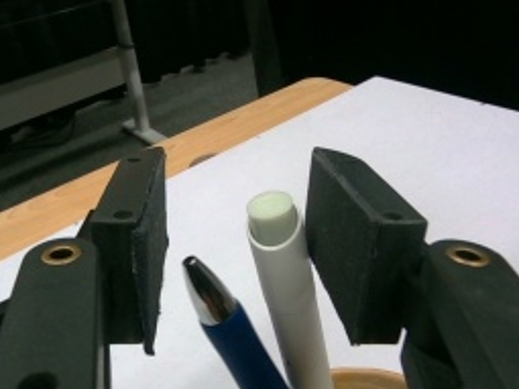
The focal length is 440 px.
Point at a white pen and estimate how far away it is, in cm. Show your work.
Position in the image: (275, 225)
Opposite edges: (273, 325), (319, 316)
Apparent size = sqrt((319 - 273)**2 + (325 - 316)**2) = 47 px
Real size ~ 1.1 cm
Distance = focal length * real size / apparent size = 440 * 1.1 / 47 = 10.3 cm
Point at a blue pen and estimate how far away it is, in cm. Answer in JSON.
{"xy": [224, 322], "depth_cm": 9.2}
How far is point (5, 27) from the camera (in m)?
1.747
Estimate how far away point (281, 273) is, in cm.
10.0
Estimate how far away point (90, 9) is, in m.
1.947
